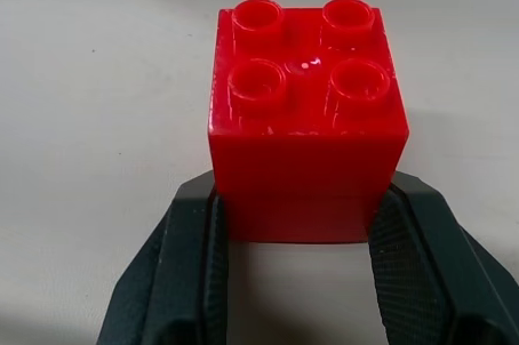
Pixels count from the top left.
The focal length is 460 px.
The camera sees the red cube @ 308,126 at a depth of 7.0 centimeters.
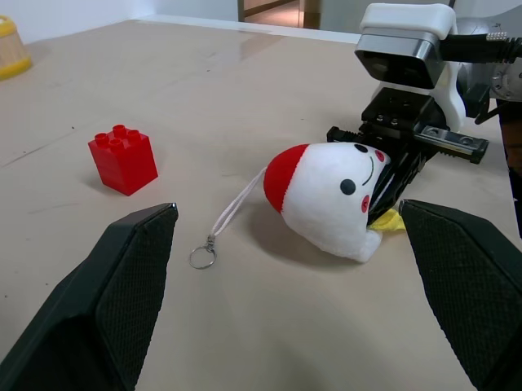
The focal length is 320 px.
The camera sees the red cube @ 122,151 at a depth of 21.3 centimeters.
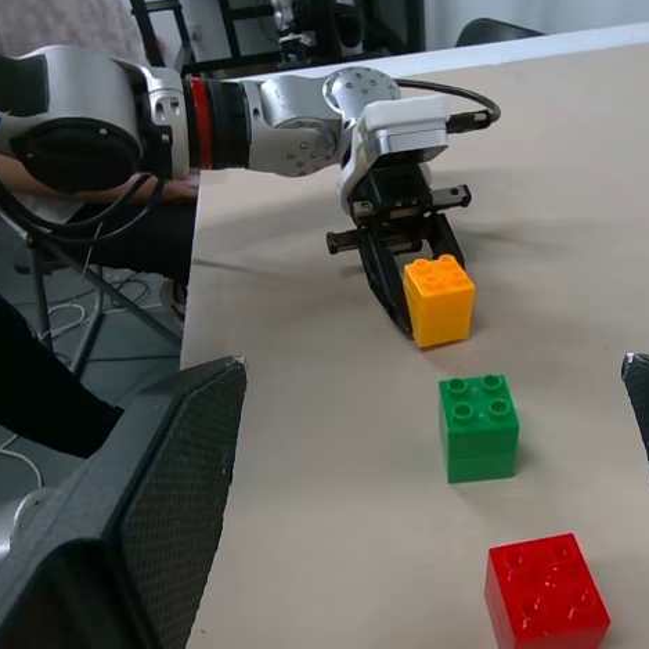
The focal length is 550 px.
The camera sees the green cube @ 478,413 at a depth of 23.2 centimeters.
